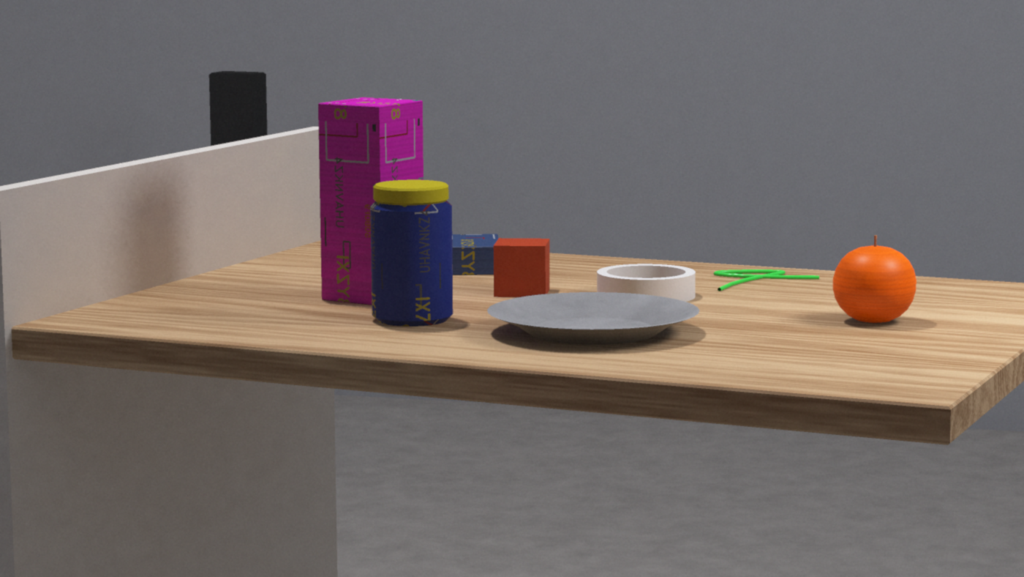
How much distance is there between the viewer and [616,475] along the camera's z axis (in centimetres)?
499.2

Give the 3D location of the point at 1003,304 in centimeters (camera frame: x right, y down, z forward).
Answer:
(46.0, 1.5, 225.3)

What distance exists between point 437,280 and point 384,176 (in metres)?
0.144

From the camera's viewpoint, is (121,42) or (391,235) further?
(121,42)

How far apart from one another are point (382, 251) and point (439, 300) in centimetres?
6.7

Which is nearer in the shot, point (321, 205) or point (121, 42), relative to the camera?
point (321, 205)

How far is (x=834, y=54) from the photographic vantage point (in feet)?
17.547

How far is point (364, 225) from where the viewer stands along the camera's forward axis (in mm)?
2255

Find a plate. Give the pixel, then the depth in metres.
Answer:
(593, 316), 2.174 metres

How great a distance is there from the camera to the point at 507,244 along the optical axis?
7.569 feet

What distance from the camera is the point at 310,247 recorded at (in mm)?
2631

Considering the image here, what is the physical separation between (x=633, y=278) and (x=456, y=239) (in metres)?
0.284

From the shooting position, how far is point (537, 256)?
7.532ft

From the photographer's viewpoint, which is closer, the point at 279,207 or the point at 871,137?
the point at 279,207

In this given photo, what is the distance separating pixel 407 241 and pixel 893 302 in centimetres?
43.4

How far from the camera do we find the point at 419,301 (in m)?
2.146

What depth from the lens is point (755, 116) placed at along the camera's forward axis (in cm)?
541.7

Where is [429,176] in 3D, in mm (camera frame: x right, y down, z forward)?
(-193, -264, 5644)
